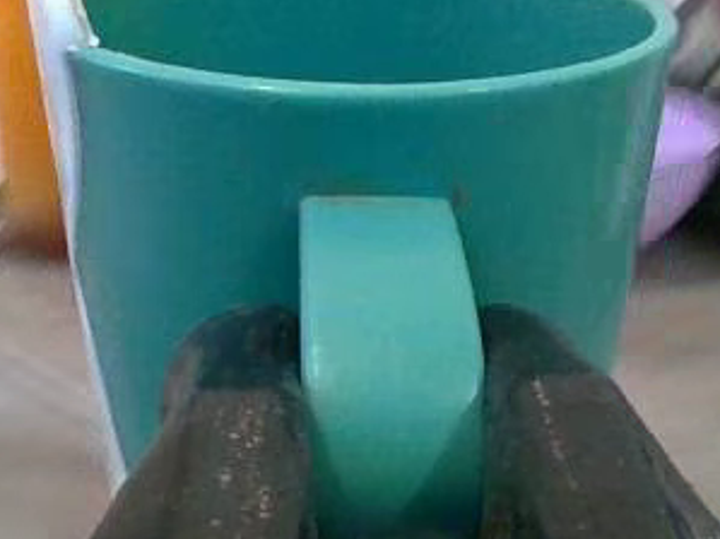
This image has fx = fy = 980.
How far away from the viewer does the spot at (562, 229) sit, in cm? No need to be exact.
The camera is 12 cm from the spot at (562, 229).

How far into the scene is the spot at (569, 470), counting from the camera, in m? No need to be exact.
Estimated at 0.07 m.

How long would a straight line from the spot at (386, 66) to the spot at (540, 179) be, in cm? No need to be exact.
Around 8 cm, point to point.

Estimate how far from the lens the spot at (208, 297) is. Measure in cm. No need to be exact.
11 cm or so.

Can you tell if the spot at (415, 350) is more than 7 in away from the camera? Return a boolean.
false

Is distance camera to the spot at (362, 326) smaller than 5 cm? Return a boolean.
false

